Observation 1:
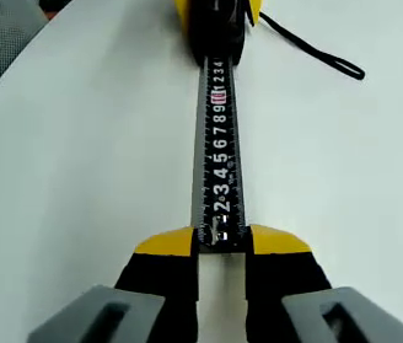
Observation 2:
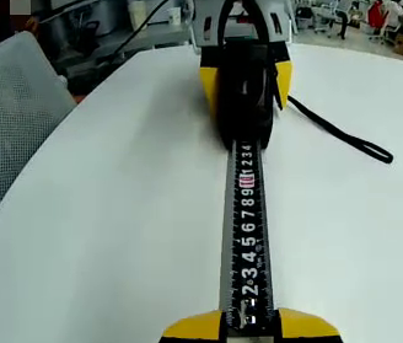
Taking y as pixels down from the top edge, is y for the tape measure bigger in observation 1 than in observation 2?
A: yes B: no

B

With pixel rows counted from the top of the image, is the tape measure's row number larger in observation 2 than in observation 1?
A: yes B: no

A

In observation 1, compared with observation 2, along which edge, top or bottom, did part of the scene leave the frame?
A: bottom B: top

B

